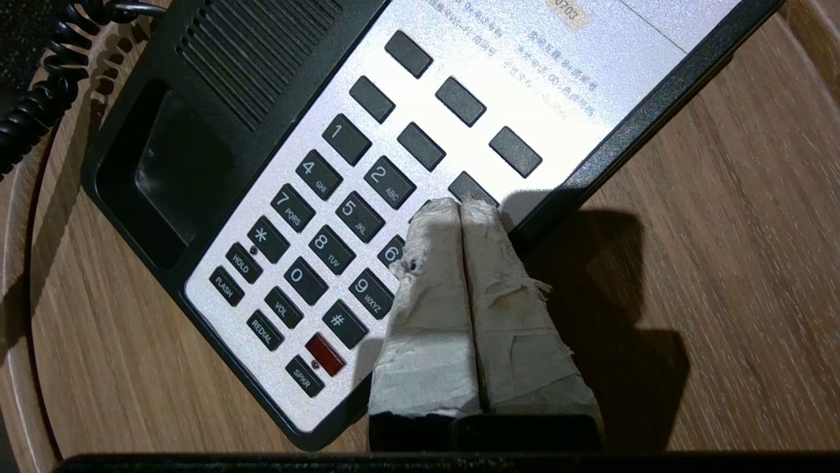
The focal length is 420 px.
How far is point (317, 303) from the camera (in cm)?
14.9
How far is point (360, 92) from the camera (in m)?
0.14
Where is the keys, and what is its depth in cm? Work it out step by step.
Location: (344, 213)
Endpoints: (344, 201), (376, 233)
Span in the image = √((376 − 344)² + (233 − 201)²) = 45 px
Physical span ≈ 1.5 cm
Distance from the camera = focal length × physical span / span in the image = 420 × 1.5 / 45 = 14.0 cm
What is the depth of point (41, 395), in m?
0.23
